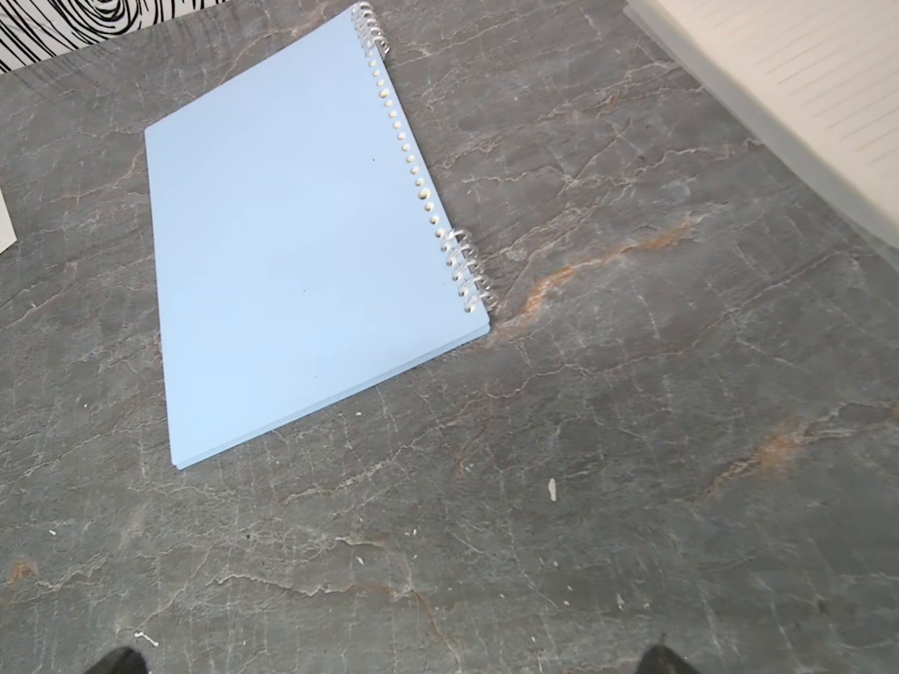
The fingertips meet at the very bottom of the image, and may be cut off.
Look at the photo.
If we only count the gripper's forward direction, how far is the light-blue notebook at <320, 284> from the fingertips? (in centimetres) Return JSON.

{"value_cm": 22}

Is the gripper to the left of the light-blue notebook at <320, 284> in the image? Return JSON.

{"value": false}

